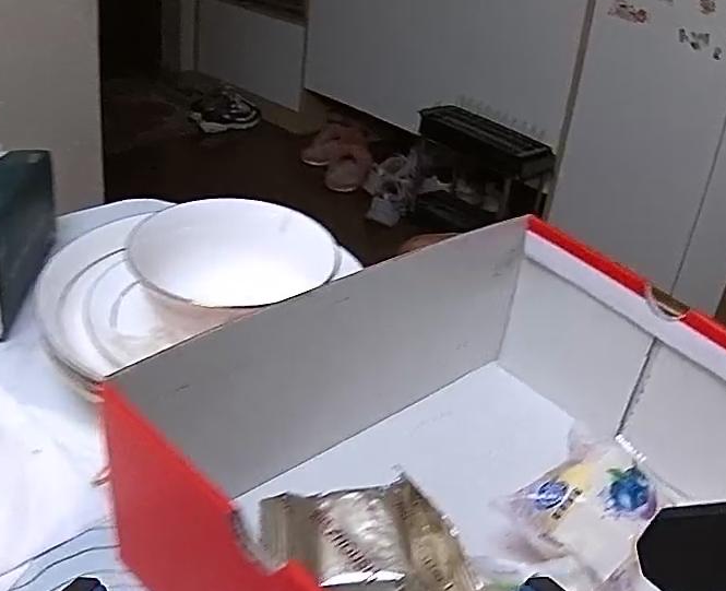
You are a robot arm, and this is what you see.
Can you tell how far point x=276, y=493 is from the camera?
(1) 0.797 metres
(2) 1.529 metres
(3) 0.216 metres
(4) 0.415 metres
(4)

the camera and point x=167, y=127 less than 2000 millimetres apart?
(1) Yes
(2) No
(2)

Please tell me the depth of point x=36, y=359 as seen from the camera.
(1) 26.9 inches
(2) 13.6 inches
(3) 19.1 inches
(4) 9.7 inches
(3)

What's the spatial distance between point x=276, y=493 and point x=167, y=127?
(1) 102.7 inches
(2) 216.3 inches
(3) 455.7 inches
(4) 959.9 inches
(1)

